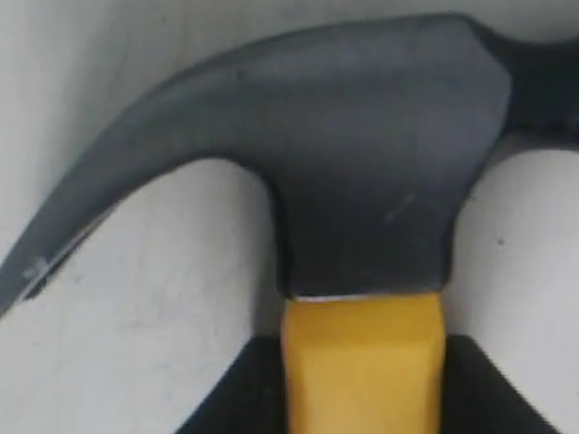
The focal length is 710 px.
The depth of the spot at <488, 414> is 3.5 inches.
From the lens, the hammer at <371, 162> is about 3.4 inches away.
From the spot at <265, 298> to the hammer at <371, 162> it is 1.6 inches.
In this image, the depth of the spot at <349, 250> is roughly 3.6 inches.
